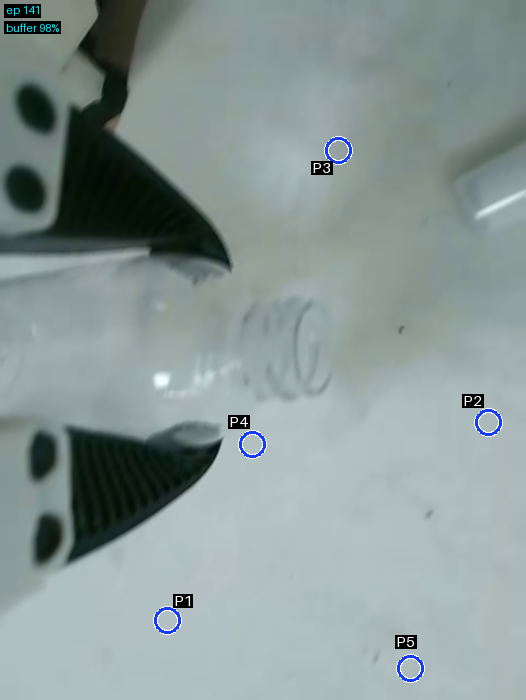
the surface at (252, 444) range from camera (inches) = 7
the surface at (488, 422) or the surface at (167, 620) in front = surface at (488, 422)
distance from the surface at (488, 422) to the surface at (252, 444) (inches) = 3
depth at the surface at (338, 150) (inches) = 6
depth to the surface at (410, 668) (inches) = 6
